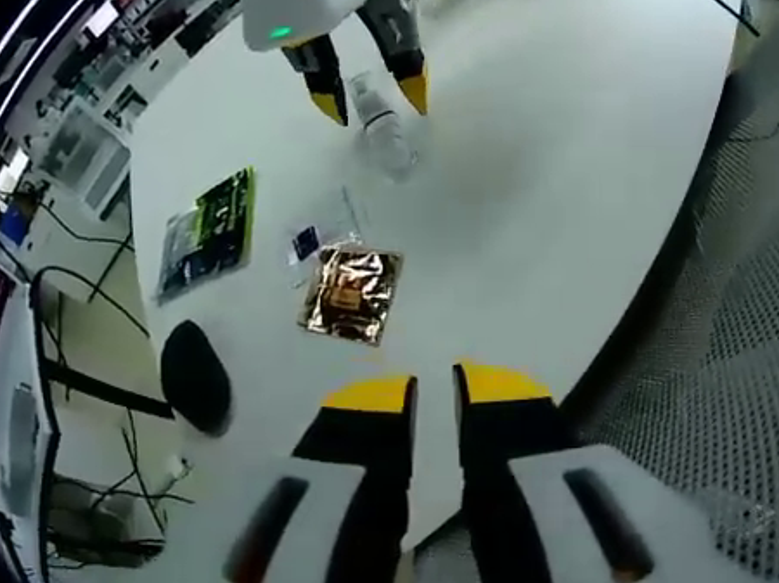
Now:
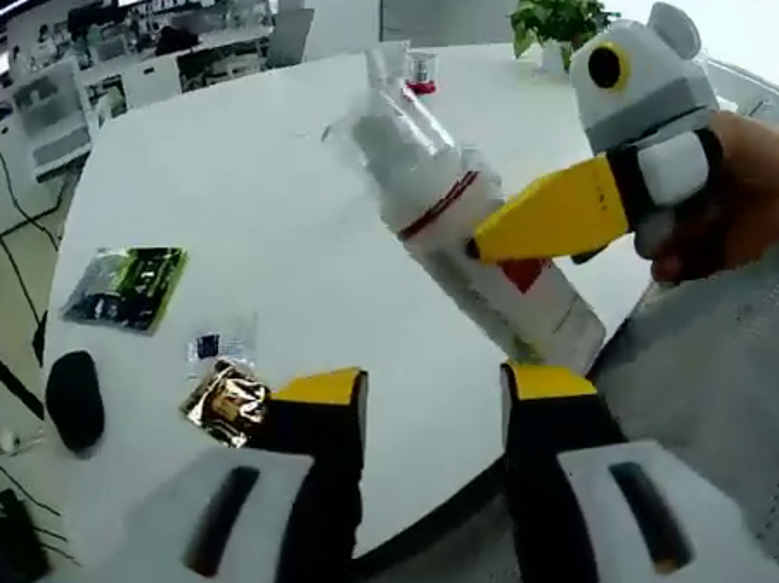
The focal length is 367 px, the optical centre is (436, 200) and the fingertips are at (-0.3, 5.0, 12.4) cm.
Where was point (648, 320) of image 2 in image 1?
[748, 73]
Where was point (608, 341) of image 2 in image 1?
[716, 113]
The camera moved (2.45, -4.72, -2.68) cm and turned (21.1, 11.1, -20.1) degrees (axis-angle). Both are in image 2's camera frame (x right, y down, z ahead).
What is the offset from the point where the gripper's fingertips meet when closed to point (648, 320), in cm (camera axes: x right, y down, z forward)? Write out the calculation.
Same point in image 1: (748, 73)
Lens distortion: too large to triangulate
Depth ≈ 29.0 cm
Right of the camera ≈ 19.9 cm
Down from the camera ≈ 11.4 cm
Offset = (right, down, depth) − fingertips = (19.9, 11.4, 29.0) − (-0.3, 5.0, 12.4) = (20.2, 6.4, 16.6) cm
Between the fingers? no
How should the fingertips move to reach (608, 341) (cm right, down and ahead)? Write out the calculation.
Same point in image 1: (716, 113)
Lens distortion: too large to triangulate
Depth ≈ 29.2 cm
Right of the camera ≈ 15.8 cm
Down from the camera ≈ 13.0 cm
Offset = (right, down, depth) − fingertips = (15.8, 13.0, 29.2) − (-0.3, 5.0, 12.4) = (16.1, 8.0, 16.8) cm
Between the fingers? no
